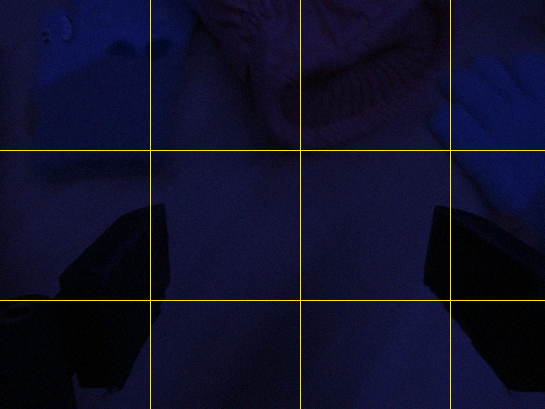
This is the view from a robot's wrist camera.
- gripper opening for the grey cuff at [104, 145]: 5.4 cm.
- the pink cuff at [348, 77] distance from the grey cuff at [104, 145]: 10.1 cm.
